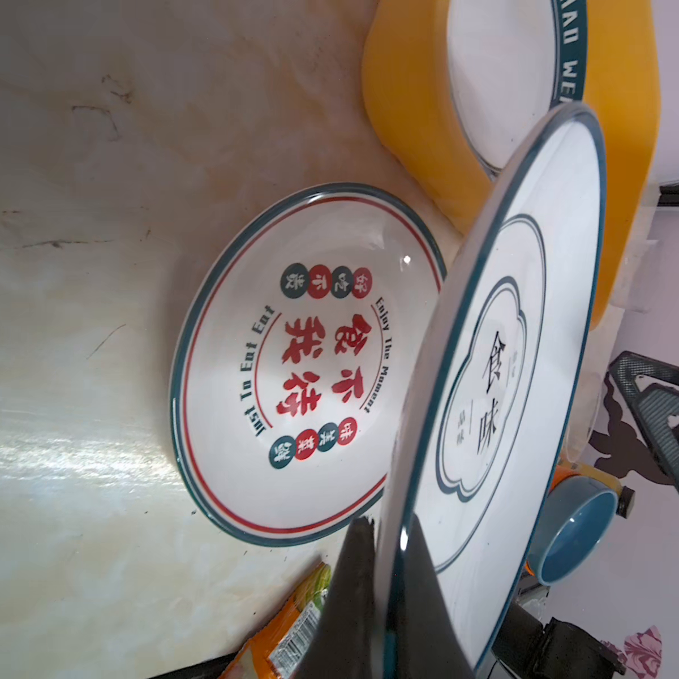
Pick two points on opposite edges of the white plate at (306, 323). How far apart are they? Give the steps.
True size ≈ 18.0 cm
Edges: (244, 539), (347, 184)
Apparent size = sqrt((347 - 244)^2 + (539 - 184)^2) = 370 px
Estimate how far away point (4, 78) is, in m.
0.124
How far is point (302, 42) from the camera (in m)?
0.190
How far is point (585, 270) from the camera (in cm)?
18.9
